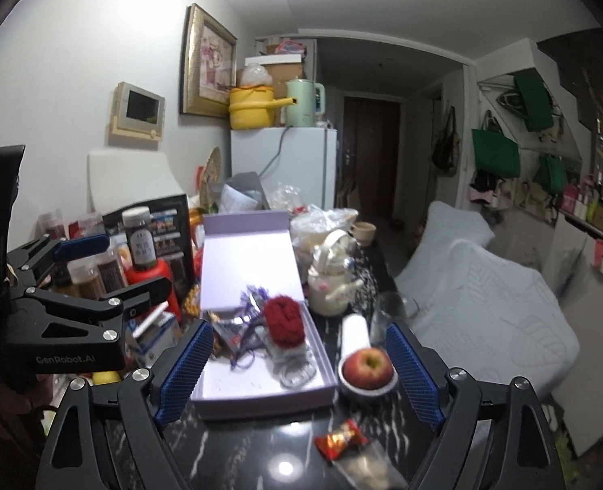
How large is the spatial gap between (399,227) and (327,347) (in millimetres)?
3391

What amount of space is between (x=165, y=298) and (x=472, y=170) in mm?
2083

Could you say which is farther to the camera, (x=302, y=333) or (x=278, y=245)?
(x=278, y=245)

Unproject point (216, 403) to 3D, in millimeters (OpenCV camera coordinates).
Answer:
(-122, 226, 290)

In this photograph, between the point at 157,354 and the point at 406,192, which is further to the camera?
the point at 406,192

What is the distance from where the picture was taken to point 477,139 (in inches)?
53.91

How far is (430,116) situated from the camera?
255.7cm

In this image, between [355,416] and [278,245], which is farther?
[278,245]

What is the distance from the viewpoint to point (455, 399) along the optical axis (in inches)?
2.46

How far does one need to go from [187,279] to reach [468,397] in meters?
0.609

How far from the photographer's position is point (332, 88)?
128.51 inches

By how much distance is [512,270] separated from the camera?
1.297 feet

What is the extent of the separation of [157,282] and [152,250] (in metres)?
0.358

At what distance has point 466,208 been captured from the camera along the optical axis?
166.1 cm

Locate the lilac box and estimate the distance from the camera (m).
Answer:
[244,259], 0.572 m

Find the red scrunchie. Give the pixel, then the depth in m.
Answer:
(283,320), 0.402 m

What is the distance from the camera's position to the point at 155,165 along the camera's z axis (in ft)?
2.199

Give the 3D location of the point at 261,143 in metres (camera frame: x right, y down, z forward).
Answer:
(-0.183, -0.476, 1.090)

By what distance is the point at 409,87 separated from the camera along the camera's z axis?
102.18 inches
